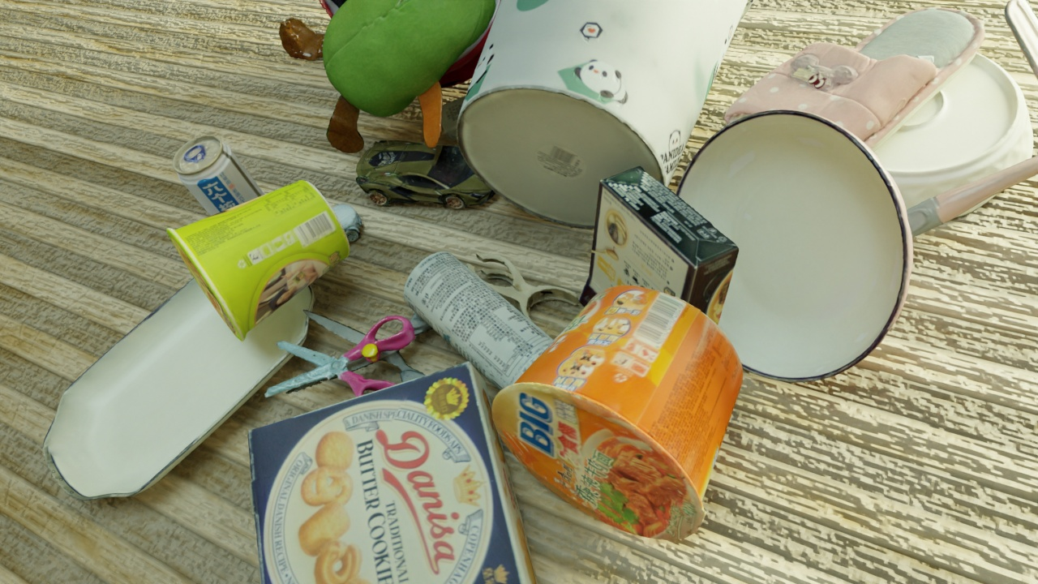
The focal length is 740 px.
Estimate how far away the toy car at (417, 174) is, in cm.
75.7
